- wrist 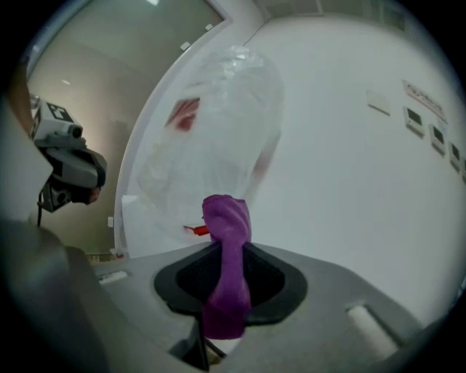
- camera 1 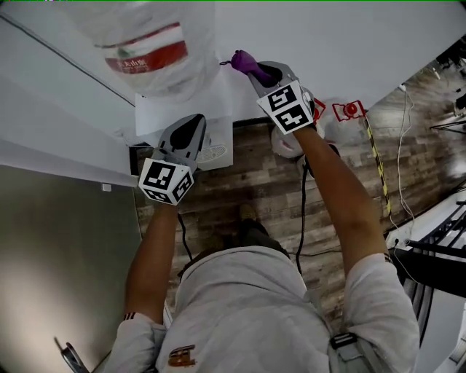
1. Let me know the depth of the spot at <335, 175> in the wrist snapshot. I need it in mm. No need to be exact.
214 mm
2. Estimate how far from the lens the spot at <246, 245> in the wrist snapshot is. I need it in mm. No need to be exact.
95 mm
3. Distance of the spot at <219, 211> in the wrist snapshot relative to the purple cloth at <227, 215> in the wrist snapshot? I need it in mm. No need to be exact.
8 mm
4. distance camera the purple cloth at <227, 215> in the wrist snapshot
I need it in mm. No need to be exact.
109 mm
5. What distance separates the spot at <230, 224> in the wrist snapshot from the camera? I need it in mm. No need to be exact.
106 mm
